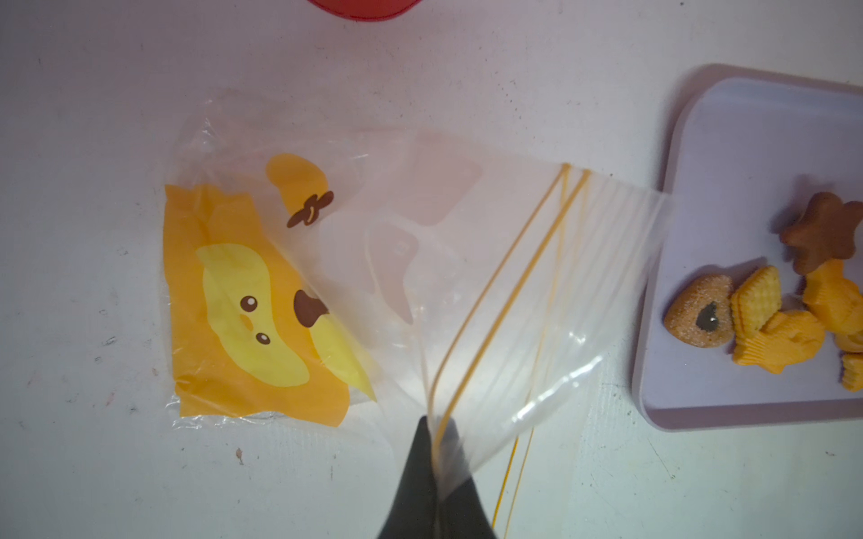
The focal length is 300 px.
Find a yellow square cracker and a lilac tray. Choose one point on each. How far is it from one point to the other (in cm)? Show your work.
Yellow square cracker: at (756, 300), depth ≈ 21.0 cm
Lilac tray: at (768, 133), depth ≈ 20.7 cm
Gap in the image plane ≈ 10.8 cm
Depth gap = 21.0 - 20.7 = 0.3 cm
Straight-line distance = sqrt(gap in the image plane^2 + depth gap^2) = sqrt(10.8^2 + 0.3^2) = 10.8 cm
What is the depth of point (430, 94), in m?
0.169
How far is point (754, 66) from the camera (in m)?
0.197
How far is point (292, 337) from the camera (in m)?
0.174
